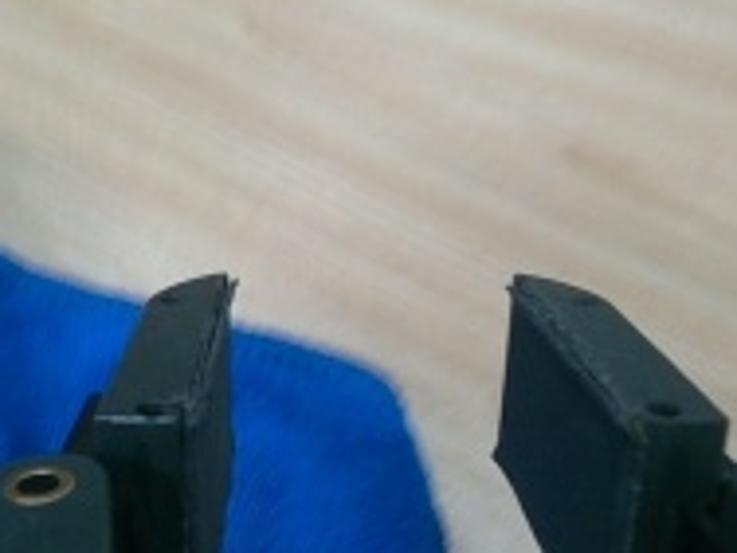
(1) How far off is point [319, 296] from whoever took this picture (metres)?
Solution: Somewhere near 0.173 metres.
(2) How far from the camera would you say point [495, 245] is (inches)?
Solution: 7.1 inches.
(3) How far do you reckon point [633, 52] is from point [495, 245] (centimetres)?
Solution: Estimated: 7.1 centimetres.
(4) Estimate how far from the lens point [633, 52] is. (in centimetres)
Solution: It's about 21.7 centimetres away.
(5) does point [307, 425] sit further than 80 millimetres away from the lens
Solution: Yep
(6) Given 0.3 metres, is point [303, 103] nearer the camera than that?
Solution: Yep
